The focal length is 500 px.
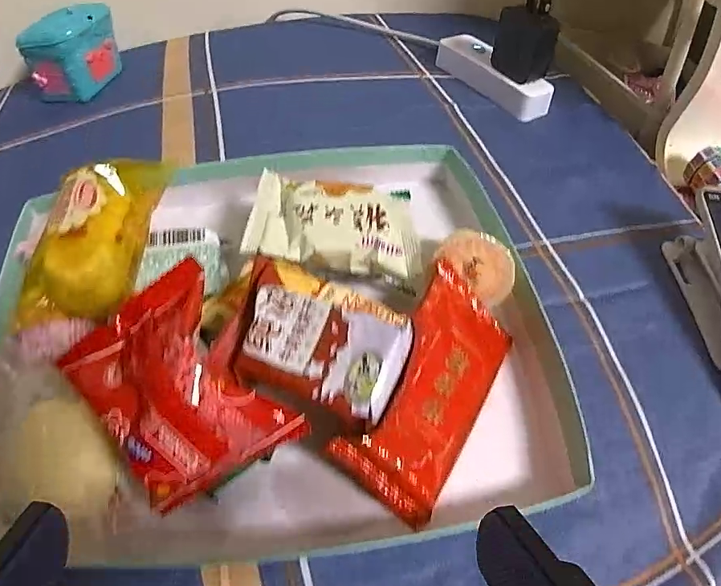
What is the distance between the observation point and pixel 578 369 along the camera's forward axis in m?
0.267

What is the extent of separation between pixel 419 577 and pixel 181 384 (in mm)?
133

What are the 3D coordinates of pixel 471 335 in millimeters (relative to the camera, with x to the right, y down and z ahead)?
(57, 21, 247)

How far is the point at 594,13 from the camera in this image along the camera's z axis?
574 millimetres

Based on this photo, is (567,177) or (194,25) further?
(194,25)

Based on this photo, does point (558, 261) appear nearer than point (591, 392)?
No

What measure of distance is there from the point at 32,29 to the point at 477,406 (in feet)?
1.632

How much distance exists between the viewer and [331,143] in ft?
1.204

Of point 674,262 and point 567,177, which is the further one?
point 567,177

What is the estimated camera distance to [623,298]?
304mm

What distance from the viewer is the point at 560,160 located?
39.0 centimetres

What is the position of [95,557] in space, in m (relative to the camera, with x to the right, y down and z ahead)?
(-0.119, 0.120, 0.178)

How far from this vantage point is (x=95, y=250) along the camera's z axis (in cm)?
19.9

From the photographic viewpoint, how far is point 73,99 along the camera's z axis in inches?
15.91

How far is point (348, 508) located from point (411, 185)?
8.69 inches

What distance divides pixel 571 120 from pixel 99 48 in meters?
0.459

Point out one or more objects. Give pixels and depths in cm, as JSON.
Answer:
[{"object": "white power strip", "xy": [494, 81], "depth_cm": 42.3}, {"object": "flat red pouch", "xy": [429, 407], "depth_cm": 21.6}, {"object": "shallow green-rimmed tray", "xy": [516, 418], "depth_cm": 24.3}, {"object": "small teal box", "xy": [71, 54], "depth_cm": 36.5}, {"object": "pale green packet", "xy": [340, 226], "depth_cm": 25.0}, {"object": "red packet", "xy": [180, 391], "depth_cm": 15.9}]

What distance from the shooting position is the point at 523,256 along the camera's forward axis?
1.030 ft
